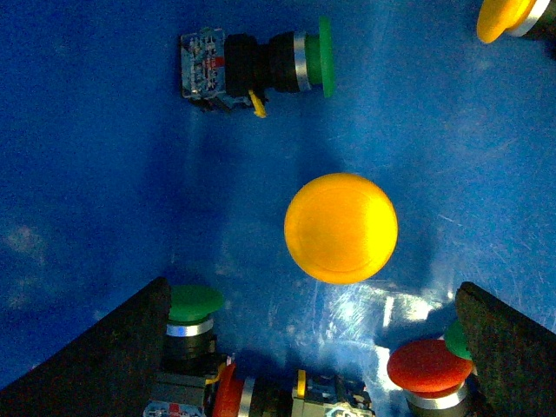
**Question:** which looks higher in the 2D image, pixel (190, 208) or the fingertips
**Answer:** Pixel (190, 208).

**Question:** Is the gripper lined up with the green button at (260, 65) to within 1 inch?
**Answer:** No.

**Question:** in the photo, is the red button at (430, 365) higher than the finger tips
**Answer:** No.

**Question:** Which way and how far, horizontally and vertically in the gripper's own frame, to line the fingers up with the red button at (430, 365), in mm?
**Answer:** Right by 63 millimeters, down by 73 millimeters.

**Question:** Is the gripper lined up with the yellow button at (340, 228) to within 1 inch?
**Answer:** Yes.

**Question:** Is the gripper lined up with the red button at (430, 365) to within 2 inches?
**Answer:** No.

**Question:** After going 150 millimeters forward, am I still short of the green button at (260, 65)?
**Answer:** No.

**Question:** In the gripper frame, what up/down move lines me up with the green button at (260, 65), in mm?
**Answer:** Up by 48 millimeters.

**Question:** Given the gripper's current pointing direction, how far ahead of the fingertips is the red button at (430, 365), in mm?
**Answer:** 27 millimeters.

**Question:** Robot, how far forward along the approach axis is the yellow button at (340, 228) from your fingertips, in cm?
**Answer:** 1.8 centimeters.

